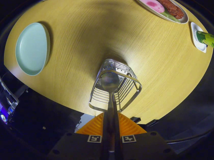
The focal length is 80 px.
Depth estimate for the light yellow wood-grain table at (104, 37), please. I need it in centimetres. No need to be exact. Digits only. 17
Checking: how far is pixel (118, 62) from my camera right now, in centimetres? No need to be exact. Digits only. 19
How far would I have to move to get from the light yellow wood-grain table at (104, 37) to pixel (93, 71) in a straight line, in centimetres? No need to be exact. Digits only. 11
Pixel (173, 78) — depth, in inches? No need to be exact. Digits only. 8
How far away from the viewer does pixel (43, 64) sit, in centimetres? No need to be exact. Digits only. 19
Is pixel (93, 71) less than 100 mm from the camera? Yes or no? no
